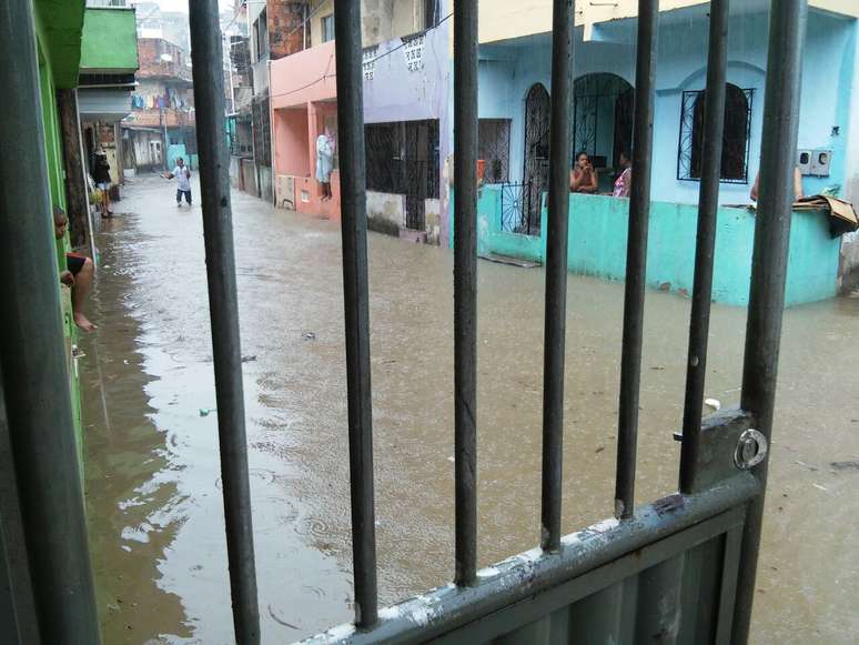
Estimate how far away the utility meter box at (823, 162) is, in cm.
760.4
